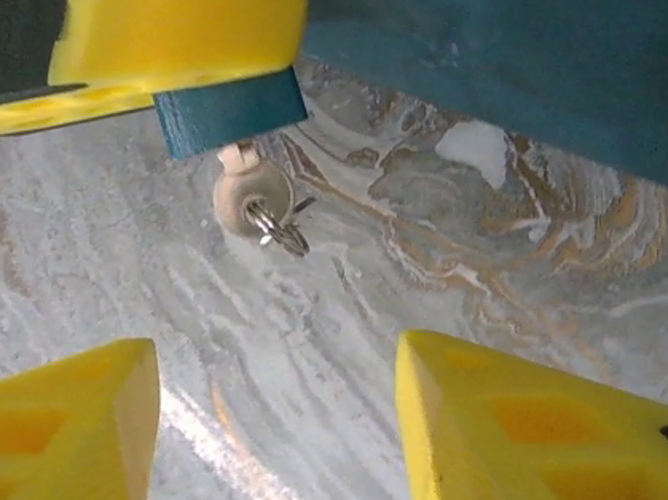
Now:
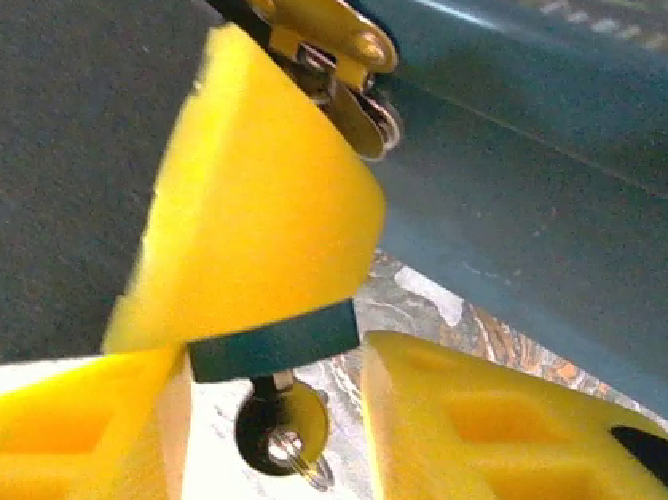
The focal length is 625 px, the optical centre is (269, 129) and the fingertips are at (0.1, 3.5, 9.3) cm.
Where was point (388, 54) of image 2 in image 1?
out of view
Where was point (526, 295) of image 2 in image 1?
[478, 75]
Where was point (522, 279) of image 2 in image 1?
[461, 53]
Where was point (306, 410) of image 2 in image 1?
[272, 179]
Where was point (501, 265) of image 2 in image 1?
[439, 44]
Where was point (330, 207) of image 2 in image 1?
out of view
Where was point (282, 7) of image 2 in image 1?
out of view
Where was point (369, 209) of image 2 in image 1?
out of view
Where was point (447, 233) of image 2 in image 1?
[390, 25]
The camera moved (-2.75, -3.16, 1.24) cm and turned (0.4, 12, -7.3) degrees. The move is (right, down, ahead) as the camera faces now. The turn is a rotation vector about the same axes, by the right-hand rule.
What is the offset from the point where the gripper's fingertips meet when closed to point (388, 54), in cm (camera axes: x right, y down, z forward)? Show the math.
Match in image 1: out of view, so can't triangulate
Depth ≈ 7.5 cm
Right of the camera = (x - centre x) × depth / focal length = (388 - 269) × 7.5 / 625 = 1.4 cm
Down from the camera = (y - centre y) × depth / focal length = (54 - 129) × 7.5 / 625 = -0.9 cm
From the fingertips = (right, down, depth) - fingertips = (1.4, -0.9, 7.5) - (0.1, 3.5, 9.3) = (1.3, -4.4, -1.8) cm
Between the fingers? no
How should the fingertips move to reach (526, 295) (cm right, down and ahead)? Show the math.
Match in image 1: (478, 75)
Lens distortion: small
With the camera's turn undone = (478, 75) rotated by (-0.4, -12, 7.3) degrees = (345, 99)
Shift in y = 99 - 295 = -196 px
Pixels from centre = 99 - 129 = -30 px
Depth = (focal length × move down - pixels from centre × move ahead) / shift = (625 × (-3.16) - (-30) × 1.24) / (-196) = (-1975 - (-37.2)) / (-196) = -1937.8 / (-196) = 9.9 cm
Right of the camera = (x - centre x) × depth / focal length = (526 - 269) × 9.9 / 625 = 4.1 cm
Down from the camera = (y - centre y) × depth / focal length = (295 - 129) × 9.9 / 625 = 2.6 cm
From the fingertips = (right, down, depth) - fingertips = (4.1, 2.6, 9.9) - (0.1, 3.5, 9.3) = (4.0, -0.9, 0.6) cm
Between the fingers? maybe
